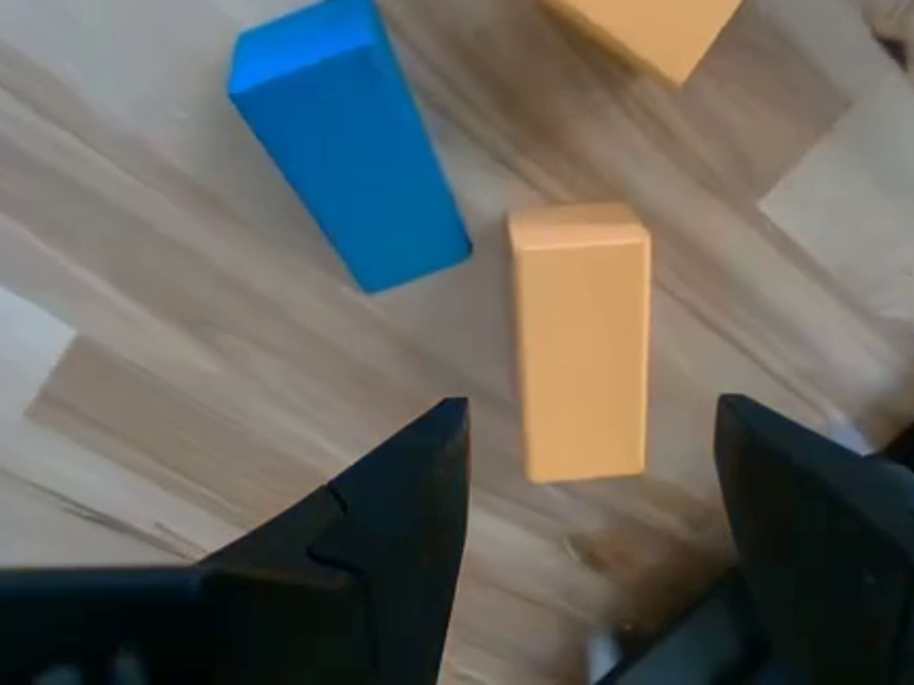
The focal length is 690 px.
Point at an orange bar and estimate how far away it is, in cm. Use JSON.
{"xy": [578, 339], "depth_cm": 14.9}
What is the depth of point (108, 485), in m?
0.195
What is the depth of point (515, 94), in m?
0.162
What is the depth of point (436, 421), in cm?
9.6
